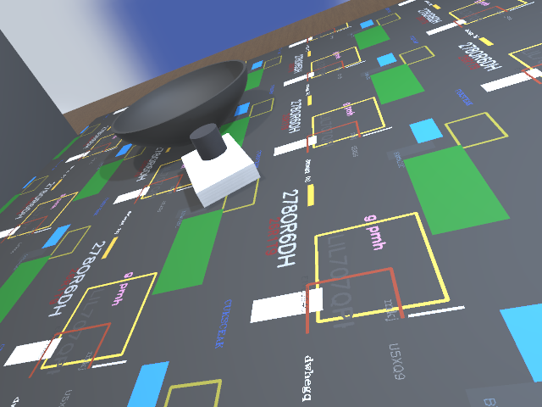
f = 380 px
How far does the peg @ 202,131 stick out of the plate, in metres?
0.03
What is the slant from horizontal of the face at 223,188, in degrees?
90
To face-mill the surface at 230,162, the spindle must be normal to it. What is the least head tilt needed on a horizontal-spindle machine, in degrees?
90
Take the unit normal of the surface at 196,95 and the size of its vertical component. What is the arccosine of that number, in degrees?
42
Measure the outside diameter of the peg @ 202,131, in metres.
0.03
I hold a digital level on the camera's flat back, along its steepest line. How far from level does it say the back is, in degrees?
57
